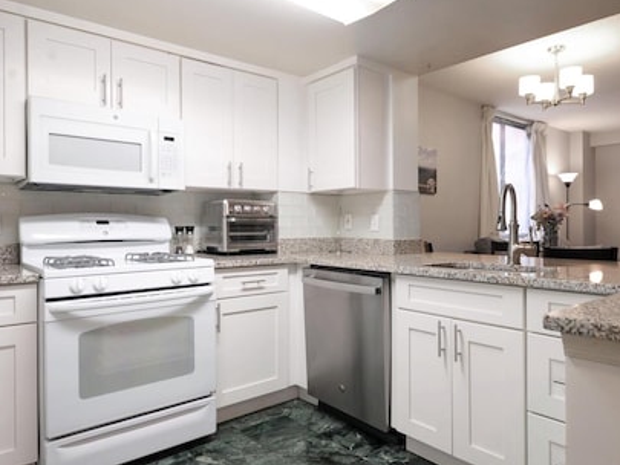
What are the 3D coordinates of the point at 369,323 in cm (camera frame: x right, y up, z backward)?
(30, -46, -232)

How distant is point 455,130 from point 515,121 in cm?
151

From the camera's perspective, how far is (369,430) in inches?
93.6

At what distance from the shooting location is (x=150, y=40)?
2.62 meters

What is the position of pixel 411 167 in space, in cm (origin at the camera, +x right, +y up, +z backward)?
(71, 46, -329)

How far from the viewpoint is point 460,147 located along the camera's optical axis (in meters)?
5.08

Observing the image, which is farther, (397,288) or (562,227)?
(562,227)

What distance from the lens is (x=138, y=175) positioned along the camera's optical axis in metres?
2.47

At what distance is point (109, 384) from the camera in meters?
1.99

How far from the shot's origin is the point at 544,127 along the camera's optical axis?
6266 mm

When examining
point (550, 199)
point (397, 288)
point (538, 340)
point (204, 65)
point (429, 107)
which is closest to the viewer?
point (538, 340)

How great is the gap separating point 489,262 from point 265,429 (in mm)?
1486

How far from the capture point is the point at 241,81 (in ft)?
9.92

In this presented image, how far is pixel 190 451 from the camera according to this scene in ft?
7.28

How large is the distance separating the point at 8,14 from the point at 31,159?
0.71m

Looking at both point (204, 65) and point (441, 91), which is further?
point (441, 91)

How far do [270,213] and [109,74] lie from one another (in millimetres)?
1221

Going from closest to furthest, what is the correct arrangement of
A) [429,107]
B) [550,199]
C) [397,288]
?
[397,288], [429,107], [550,199]

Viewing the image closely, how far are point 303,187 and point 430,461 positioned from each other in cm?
193

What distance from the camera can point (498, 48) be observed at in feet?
9.28

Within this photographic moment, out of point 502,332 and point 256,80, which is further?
point 256,80

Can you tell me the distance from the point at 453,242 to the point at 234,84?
3043 millimetres

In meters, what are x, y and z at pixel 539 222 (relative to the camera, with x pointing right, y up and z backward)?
(1.50, 0.06, -3.05)
